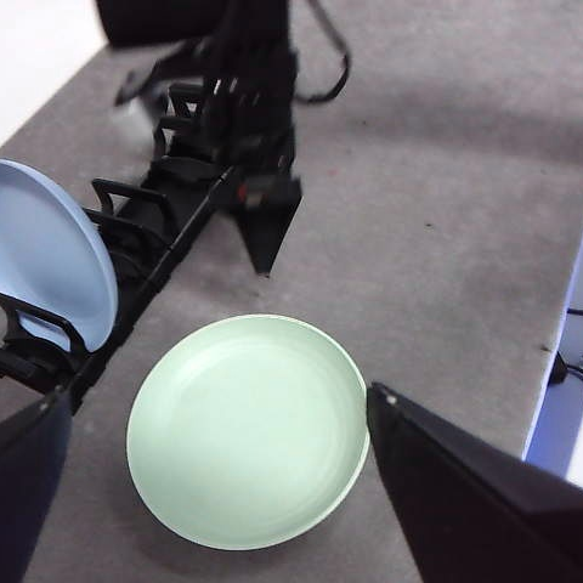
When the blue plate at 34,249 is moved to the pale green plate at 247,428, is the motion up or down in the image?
Down

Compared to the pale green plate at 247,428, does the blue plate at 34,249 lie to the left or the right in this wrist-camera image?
Left

